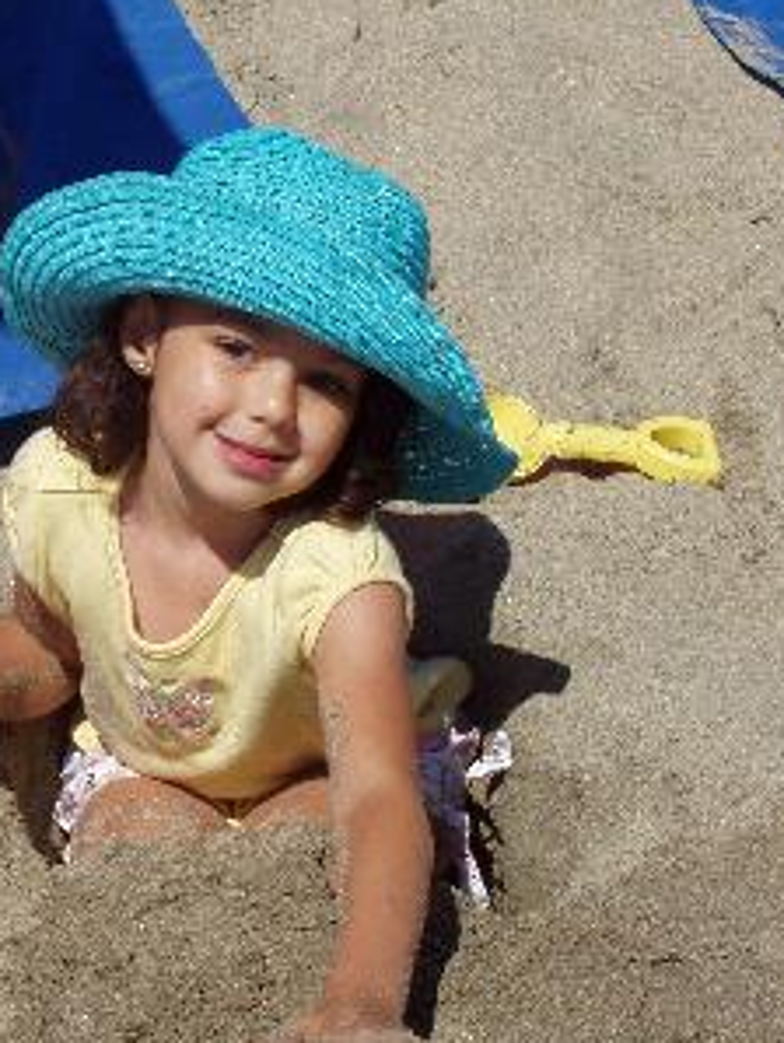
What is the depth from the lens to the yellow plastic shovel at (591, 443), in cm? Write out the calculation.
Edges: (496, 435), (718, 439)
Physical span across the view: about 28.8 cm
Span in the image = sqrt((718 - 496)^2 + (439 - 435)^2) = 222 px
Focal length: about 2120 px
Depth = focal length * physical span / span in the image = 2120 * 28.8 / 222 = 275.0 cm
